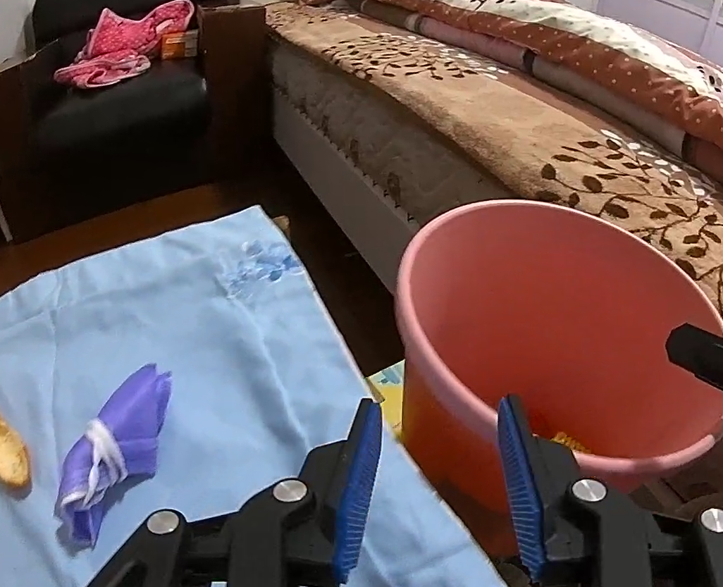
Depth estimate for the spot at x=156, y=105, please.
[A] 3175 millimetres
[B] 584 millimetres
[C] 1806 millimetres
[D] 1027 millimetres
D
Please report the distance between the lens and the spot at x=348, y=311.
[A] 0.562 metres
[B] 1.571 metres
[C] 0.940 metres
C
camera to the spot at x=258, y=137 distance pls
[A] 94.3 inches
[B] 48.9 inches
B
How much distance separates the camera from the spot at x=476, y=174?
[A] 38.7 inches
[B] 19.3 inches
B
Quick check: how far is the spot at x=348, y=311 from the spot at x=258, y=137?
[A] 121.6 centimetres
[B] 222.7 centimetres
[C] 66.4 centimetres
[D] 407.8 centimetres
C
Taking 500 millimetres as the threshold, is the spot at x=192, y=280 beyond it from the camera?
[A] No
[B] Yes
A
